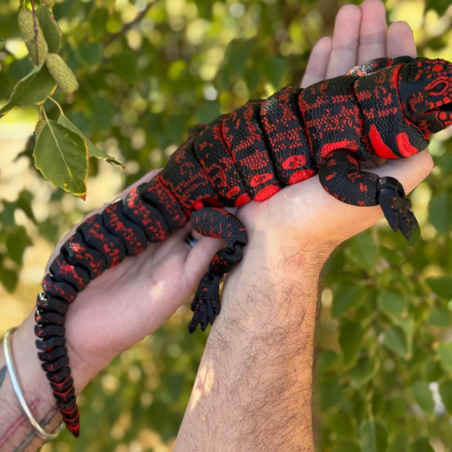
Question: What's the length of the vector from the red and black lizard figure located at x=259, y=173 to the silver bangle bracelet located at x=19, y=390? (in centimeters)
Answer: 20.8 centimetres

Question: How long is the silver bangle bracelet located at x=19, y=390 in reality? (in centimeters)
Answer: 7.3 centimetres

